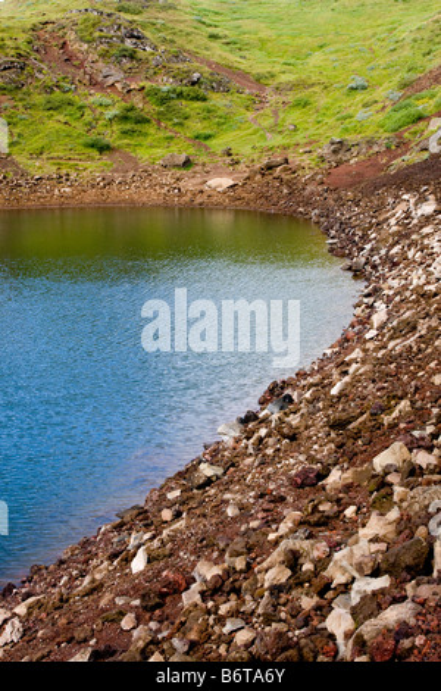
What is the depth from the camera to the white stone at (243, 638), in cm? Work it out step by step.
Opposite edges: (234, 637), (255, 637)
Actual size parallel to the image plane ≈ 27.7 cm
Apparent size = 255 - 234 = 21 px
Focal length ≈ 650 px
Depth = focal length · actual size / apparent size = 650 · 27.7 / 21 = 857.4 cm
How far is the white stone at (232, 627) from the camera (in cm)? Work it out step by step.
Opposite edges: (222, 630), (244, 622)
Actual size parallel to the image plane ≈ 32.6 cm
Apparent size = √((244 - 222)² + (630 - 622)²) = 23 px
Depth = focal length · actual size / apparent size = 650 · 32.6 / 23 = 921.3 cm
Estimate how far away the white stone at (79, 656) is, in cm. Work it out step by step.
Opposite edges: (68, 659), (89, 659)
Actual size parallel to the image plane ≈ 29.0 cm
Apparent size = 89 - 68 = 21 px
Depth = focal length · actual size / apparent size = 650 · 29.0 / 21 = 897.6 cm
